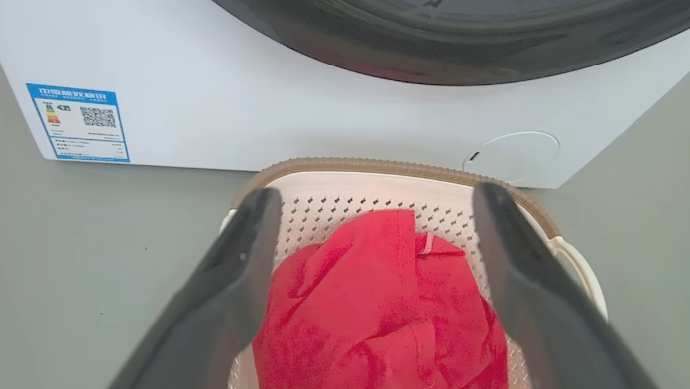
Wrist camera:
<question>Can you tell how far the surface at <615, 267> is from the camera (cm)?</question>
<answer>59.6 cm</answer>
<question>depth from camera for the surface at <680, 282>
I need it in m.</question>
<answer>0.605 m</answer>
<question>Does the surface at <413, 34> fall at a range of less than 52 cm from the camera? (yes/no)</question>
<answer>yes</answer>
